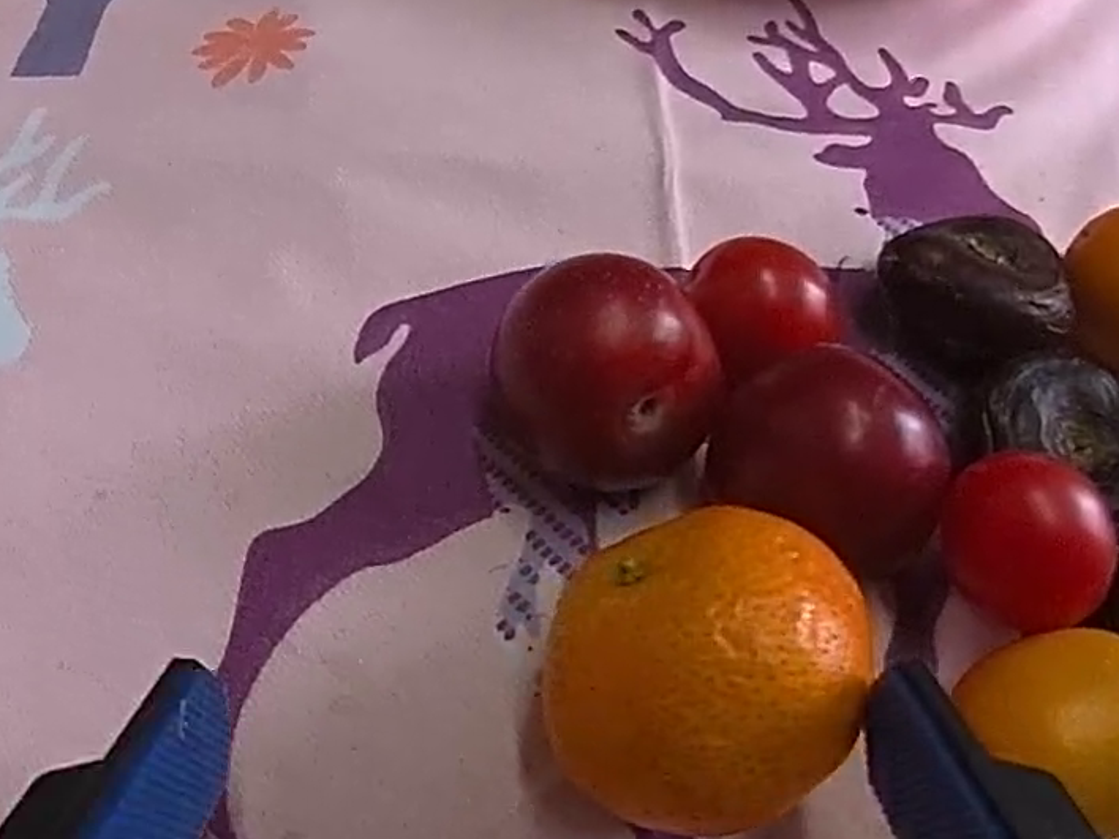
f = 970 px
Prompt: Edge to edge, how wide is the large orange located at [713, 648]?
Response: 4.1 cm

Prompt: Farther one, the red tomato located at [1029, 526] or the large orange located at [713, 648]?
Response: the red tomato

